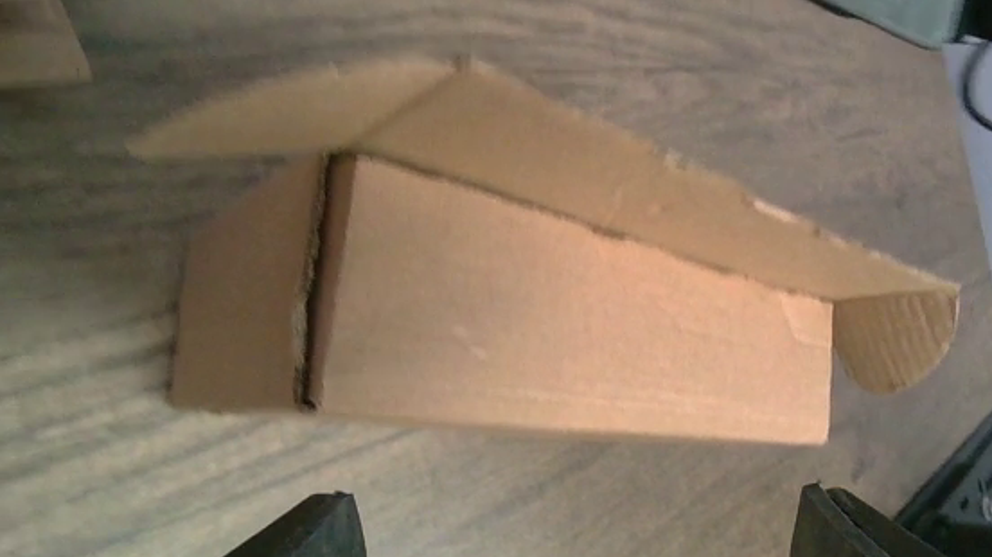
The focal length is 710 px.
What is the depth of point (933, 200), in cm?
57.3
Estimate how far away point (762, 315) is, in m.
0.21
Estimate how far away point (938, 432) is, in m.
0.53
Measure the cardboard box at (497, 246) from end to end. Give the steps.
True size ≈ 20.2 cm
Edges: (207, 227), (932, 275)
Size in the image = √((932 - 207)² + (275 - 227)²) = 727 px
